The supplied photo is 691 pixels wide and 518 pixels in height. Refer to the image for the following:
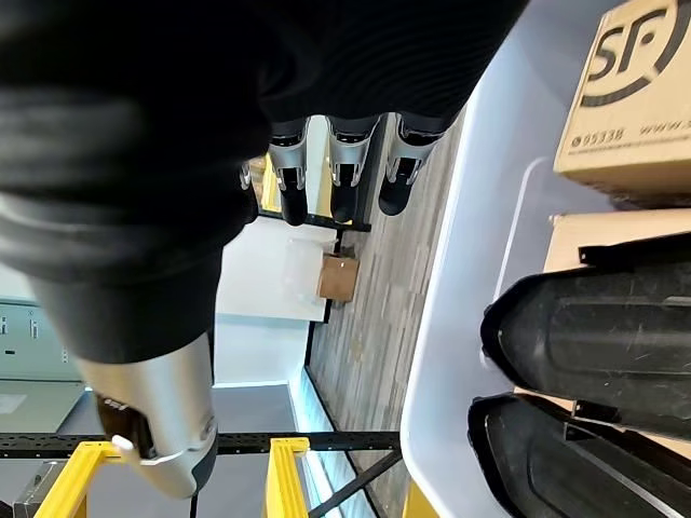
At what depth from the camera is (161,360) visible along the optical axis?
0.204 ft

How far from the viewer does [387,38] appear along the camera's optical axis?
0.204ft

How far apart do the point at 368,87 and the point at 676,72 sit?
276 millimetres

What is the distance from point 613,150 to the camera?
0.245 meters

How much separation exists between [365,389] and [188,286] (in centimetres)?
134.4

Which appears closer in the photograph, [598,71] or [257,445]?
[598,71]

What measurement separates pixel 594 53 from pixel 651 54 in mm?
47

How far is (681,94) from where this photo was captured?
0.696 ft

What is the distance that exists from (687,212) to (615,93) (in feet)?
0.325

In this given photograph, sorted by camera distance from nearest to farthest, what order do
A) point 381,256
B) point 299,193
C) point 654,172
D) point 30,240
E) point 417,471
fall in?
point 30,240 < point 299,193 < point 654,172 < point 417,471 < point 381,256

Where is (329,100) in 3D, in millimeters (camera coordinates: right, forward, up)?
(0, 75, 39)

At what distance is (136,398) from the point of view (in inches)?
2.53

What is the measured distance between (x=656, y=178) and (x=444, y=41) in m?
0.283

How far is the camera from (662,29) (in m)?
0.227

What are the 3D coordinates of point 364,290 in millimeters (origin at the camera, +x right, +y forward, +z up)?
(142, 1369, -62)

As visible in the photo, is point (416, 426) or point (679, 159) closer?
point (679, 159)

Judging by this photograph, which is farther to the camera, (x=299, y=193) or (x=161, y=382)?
(x=299, y=193)

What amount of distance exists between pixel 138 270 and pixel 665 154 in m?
0.303

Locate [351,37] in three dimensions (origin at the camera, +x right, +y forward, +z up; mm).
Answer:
(4, 60, 42)

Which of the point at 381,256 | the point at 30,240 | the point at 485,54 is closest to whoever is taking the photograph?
the point at 30,240

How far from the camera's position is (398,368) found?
1122 millimetres

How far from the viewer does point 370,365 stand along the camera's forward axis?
51.01 inches

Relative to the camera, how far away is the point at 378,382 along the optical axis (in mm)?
1233
